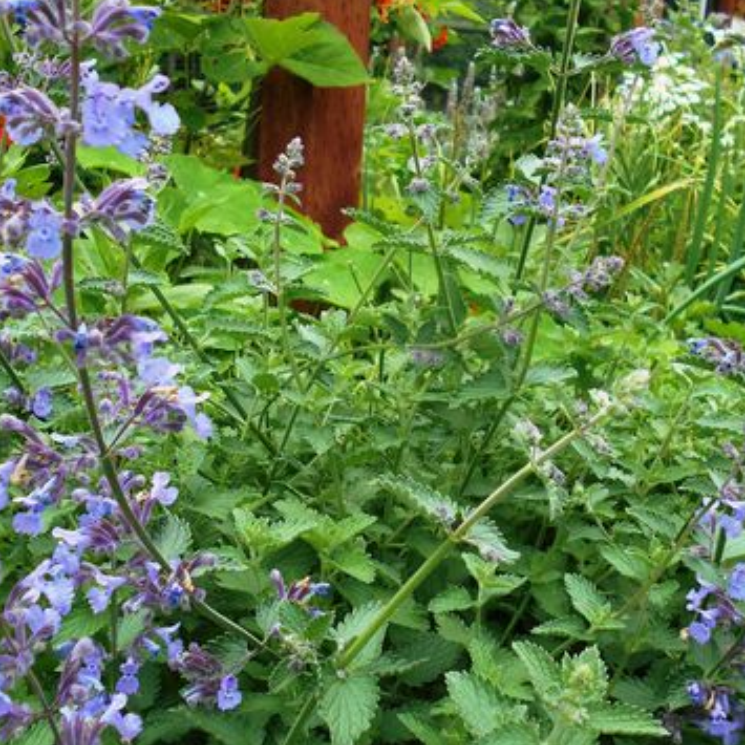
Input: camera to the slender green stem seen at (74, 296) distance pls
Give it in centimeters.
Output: 66.7 centimeters
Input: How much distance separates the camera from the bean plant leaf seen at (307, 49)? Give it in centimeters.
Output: 139.4 centimeters
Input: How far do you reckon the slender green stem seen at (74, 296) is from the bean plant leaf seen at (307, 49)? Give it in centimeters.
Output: 75.9 centimeters
